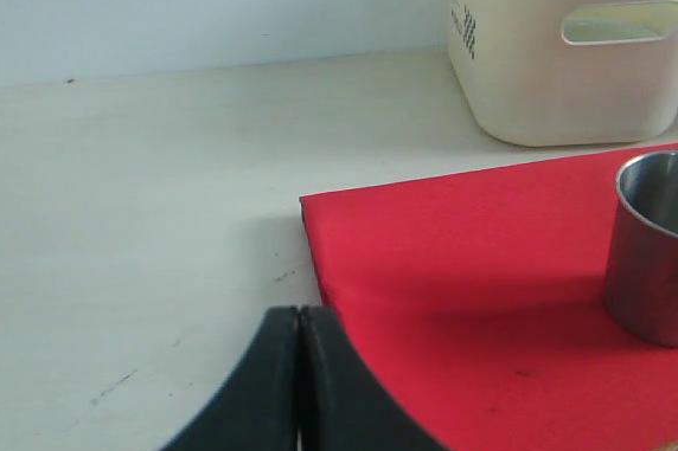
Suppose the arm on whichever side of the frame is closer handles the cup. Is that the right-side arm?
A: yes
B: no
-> A
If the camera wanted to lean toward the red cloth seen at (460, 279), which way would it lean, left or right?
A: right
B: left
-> A
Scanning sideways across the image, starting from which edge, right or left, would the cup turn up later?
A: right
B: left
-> B
